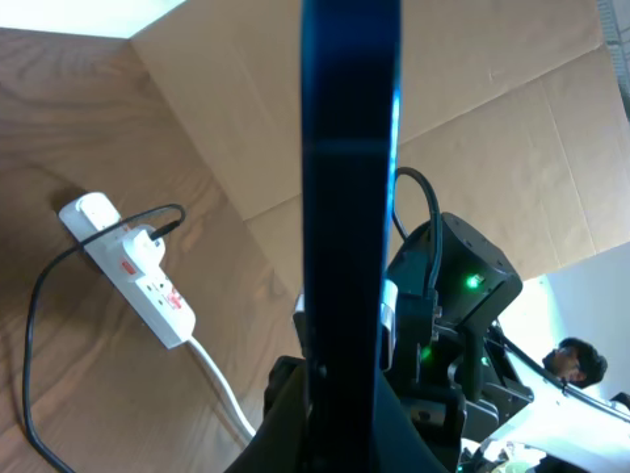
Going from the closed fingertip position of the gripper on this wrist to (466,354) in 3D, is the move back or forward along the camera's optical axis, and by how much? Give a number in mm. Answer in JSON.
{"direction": "forward", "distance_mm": 186}

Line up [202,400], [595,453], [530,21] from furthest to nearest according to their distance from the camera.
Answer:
[530,21] > [202,400] > [595,453]

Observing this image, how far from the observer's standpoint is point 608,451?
0.333m

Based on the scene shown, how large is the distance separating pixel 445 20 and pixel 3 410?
0.817 meters

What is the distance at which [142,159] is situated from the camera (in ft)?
2.257

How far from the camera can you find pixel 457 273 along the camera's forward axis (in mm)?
261

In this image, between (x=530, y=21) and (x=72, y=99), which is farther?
(x=530, y=21)

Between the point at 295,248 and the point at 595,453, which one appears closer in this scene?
the point at 595,453

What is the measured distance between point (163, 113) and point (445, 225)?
0.711 meters

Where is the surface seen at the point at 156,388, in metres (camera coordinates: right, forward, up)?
(-0.180, 0.495, -0.173)

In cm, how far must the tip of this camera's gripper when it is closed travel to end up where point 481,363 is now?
22.3

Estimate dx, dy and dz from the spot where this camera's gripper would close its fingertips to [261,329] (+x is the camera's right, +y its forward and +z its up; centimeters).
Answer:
(-10.3, 71.1, -13.9)

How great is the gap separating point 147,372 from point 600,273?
427.7 cm

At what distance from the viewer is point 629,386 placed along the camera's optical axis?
13.143ft

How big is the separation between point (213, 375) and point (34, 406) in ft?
0.865

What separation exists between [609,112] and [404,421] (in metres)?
0.940

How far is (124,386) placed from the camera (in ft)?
1.486

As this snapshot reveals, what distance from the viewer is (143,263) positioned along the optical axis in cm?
48.6

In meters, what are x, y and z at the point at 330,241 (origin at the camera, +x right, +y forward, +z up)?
(0.002, 0.054, -0.001)

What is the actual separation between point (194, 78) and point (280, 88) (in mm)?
168

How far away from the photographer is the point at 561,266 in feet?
2.909

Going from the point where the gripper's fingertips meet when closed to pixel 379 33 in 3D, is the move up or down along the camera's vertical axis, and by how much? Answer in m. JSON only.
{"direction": "up", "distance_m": 0.056}

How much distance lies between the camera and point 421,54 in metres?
0.778

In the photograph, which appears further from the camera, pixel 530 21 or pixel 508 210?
pixel 508 210

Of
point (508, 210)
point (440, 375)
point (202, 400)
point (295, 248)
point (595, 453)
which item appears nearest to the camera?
point (440, 375)

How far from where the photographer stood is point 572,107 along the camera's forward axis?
784mm

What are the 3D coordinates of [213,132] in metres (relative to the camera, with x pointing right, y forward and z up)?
(-0.207, 0.886, 0.214)
